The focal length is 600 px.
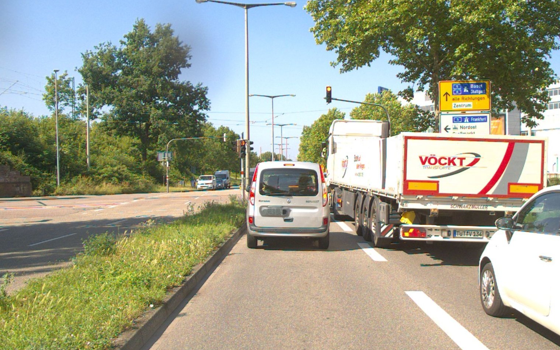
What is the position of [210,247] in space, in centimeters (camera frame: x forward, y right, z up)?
(1066, -124, -124)

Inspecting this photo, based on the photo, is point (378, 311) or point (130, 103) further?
point (130, 103)

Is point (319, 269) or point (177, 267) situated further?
point (319, 269)

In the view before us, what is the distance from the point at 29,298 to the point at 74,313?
1.38 meters

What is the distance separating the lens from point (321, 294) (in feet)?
25.1

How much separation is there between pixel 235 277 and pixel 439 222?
5.89 metres

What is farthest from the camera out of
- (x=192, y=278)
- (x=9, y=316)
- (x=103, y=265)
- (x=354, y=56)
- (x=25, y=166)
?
(x=25, y=166)

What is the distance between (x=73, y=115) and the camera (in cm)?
6342

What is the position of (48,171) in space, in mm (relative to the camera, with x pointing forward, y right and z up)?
(53189, -20436, 330)

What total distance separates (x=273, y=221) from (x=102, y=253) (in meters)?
3.76

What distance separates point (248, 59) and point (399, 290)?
82.0ft

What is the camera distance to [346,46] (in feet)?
83.7

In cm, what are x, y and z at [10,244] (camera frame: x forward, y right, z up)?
(1520, -678, -166)

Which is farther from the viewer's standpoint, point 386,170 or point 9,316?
point 386,170

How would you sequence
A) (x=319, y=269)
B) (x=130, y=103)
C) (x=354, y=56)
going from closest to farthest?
(x=319, y=269) < (x=354, y=56) < (x=130, y=103)

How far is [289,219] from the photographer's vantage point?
12.1m

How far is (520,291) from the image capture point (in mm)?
5916

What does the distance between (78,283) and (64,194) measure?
154ft

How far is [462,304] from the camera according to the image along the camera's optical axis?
707 centimetres

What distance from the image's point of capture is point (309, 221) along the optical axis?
1213 centimetres

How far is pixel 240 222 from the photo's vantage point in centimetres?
1628

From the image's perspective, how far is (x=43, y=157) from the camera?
173 ft

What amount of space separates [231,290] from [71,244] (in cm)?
755
